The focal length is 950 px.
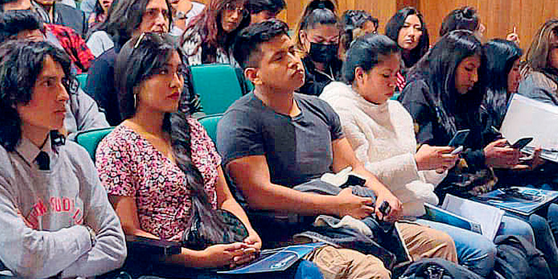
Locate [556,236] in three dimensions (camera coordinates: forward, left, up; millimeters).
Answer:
(3839, -1112, -390)

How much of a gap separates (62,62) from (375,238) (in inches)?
47.1

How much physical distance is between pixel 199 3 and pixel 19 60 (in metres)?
5.89

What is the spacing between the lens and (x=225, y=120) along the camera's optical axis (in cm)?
307

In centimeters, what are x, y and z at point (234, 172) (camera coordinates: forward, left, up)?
(303, 14, -10)

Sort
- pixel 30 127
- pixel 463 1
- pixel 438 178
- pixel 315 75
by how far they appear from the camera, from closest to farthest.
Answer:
pixel 30 127 → pixel 438 178 → pixel 315 75 → pixel 463 1

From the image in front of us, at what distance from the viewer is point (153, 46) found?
2.80 m

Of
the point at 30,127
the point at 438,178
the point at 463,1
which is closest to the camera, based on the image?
the point at 30,127

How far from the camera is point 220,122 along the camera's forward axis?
10.1 feet

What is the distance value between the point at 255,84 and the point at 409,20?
2.38 meters

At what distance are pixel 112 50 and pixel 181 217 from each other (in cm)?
112

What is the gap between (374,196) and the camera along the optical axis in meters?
3.16

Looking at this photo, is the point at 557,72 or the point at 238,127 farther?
the point at 557,72

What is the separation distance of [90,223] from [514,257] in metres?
1.57

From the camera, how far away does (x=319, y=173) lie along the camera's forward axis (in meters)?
3.22

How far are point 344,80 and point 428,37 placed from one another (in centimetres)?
209

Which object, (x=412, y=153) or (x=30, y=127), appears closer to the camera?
(x=30, y=127)

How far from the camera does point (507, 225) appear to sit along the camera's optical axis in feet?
11.6

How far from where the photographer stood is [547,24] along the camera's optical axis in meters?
4.62

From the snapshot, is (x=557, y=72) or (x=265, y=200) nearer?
(x=265, y=200)

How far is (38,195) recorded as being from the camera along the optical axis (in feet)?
7.96

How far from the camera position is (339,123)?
3330 millimetres

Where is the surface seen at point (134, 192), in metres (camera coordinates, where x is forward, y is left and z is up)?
(2.68, 0.41, -0.15)
